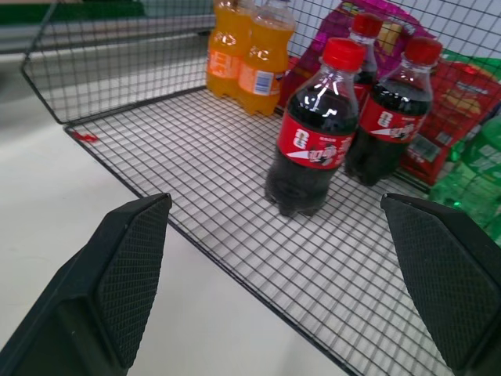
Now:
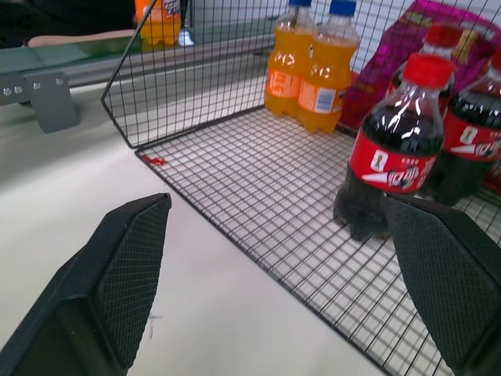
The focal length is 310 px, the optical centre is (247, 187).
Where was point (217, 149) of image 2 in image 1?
[154, 127]
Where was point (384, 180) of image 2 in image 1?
[306, 157]
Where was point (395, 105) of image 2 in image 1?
[315, 86]
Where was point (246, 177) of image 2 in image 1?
[182, 155]
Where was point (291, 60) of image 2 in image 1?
[231, 41]
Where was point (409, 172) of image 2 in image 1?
[328, 150]
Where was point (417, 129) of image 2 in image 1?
[334, 110]
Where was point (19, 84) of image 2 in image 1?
out of view
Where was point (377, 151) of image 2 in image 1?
[299, 129]
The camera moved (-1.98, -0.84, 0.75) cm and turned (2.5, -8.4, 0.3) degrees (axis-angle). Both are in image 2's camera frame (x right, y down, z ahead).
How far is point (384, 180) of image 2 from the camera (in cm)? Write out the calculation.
Match in image 1: (306, 157)
Lens distortion: small
With the camera's turn undone = (306, 157) rotated by (-2.5, 8.4, -0.3) degrees = (354, 169)
Disparity in x = 354 − 384 = -30 px
Pixels from centre = 354 − 247 = 107 px
Depth = (focal length × move right − pixels from centre × move ahead) ÷ disparity = (310 × (-1.98) − 107 × 0.75) ÷ (-30) = (-613.8 − 80.25) ÷ (-30) = -694.05 ÷ (-30) = 23.1 cm
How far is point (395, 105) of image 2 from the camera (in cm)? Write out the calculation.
Match in image 1: (315, 86)
Lens distortion: small
With the camera's turn undone = (315, 86) rotated by (-2.5, 8.4, -0.3) degrees = (363, 96)
Disparity in x = 363 − 395 = -32 px
Pixels from centre = 363 − 247 = 116 px
Depth = (focal length × move right − pixels from centre × move ahead) ÷ disparity = (310 × (-1.98) − 116 × 0.75) ÷ (-32) = (-613.8 − 87) ÷ (-32) = -700.8 ÷ (-32) = 21.9 cm
